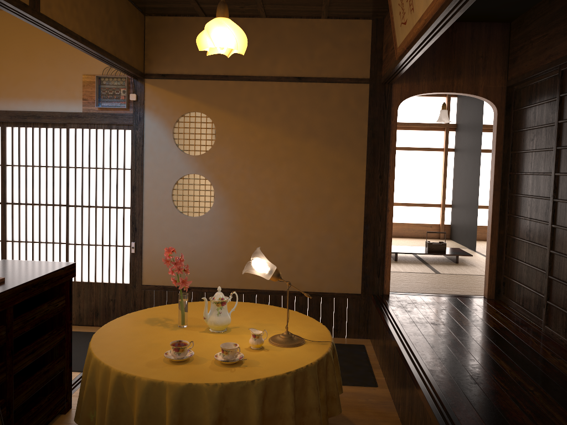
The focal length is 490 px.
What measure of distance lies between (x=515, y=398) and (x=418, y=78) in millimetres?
2943

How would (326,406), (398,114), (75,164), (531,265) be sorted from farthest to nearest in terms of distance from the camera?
(398,114)
(75,164)
(531,265)
(326,406)

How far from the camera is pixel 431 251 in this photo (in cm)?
668

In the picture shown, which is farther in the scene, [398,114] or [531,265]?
[398,114]

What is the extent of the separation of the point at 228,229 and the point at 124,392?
8.65 ft

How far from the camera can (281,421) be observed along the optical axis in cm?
222

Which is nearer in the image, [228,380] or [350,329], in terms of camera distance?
[228,380]

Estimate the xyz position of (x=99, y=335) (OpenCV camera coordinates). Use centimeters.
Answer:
(-99, 74, 264)

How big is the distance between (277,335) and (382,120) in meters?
2.61

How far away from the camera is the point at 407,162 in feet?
42.6

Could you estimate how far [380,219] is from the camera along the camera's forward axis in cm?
467

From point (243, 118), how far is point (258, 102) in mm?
205

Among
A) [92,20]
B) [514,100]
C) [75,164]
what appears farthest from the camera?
[75,164]

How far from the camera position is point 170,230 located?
4.78 metres

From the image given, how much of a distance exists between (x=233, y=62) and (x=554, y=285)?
3.31 m

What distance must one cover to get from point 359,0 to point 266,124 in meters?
1.37

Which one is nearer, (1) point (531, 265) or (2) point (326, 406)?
(2) point (326, 406)

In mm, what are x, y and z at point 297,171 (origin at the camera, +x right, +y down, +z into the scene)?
(130, -253, 4690)

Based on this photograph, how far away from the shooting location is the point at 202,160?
473 cm

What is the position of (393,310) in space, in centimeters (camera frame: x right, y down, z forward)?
(94, 96, 419)

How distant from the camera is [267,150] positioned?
4.69 meters

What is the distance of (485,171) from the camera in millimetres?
12996

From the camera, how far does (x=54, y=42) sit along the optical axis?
4729 millimetres
